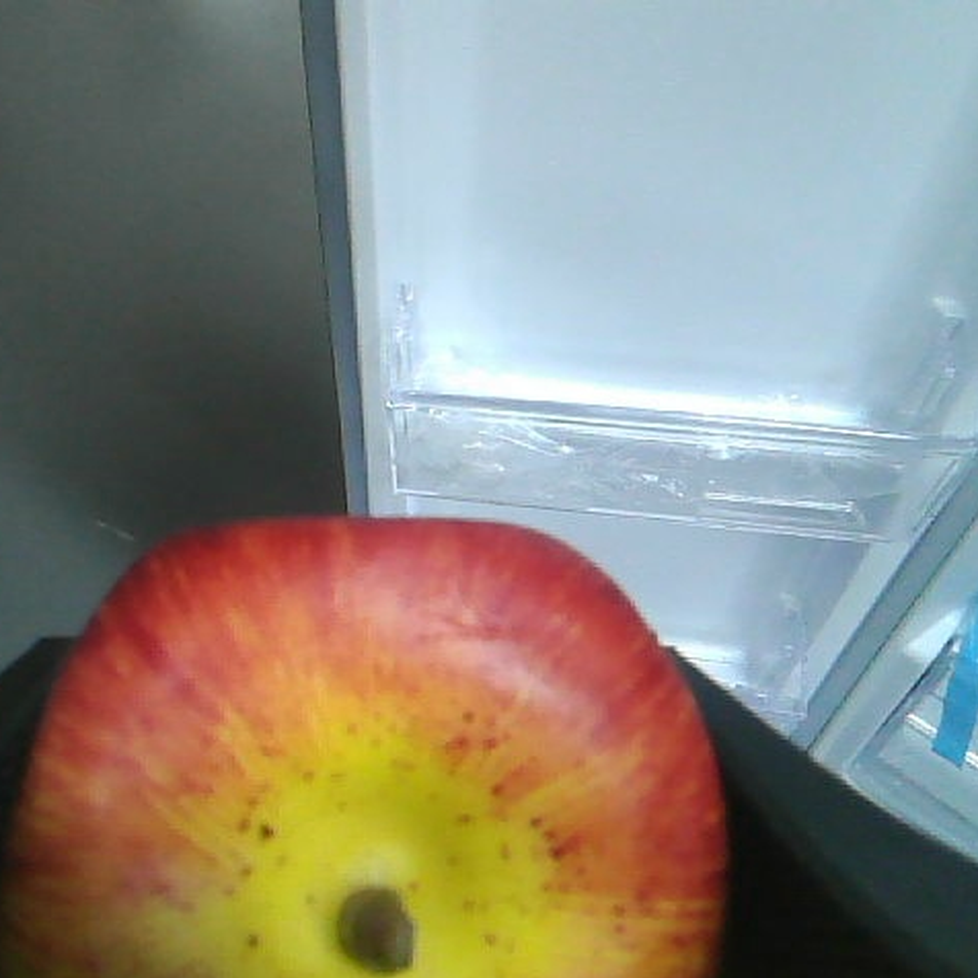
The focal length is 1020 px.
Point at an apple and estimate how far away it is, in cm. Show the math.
Position in the image: (344, 750)
Opposite edges: (31, 751), (711, 751)
Span in pixels = 711 - 31 = 680 px
Physical span ~ 6.1 cm
Distance from the camera = focal length * physical span / span in pixels = 1020 * 6.1 / 680 = 9.2 cm
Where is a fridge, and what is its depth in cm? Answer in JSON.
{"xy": [676, 261], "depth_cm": 49.1}
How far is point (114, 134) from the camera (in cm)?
196.5
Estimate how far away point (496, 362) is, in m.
0.548
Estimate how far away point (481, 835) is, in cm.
8.7
